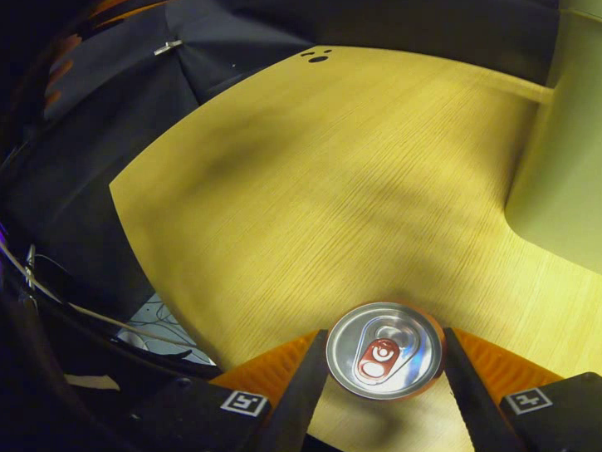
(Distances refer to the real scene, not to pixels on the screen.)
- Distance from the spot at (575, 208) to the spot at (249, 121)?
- 47.4 cm
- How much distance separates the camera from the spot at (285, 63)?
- 57.5 cm
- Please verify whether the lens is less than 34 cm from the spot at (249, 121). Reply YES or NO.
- NO
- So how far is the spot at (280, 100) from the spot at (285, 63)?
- 23.9 cm
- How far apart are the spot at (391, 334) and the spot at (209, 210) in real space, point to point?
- 28.7 cm
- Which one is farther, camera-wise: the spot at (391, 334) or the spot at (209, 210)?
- the spot at (209, 210)
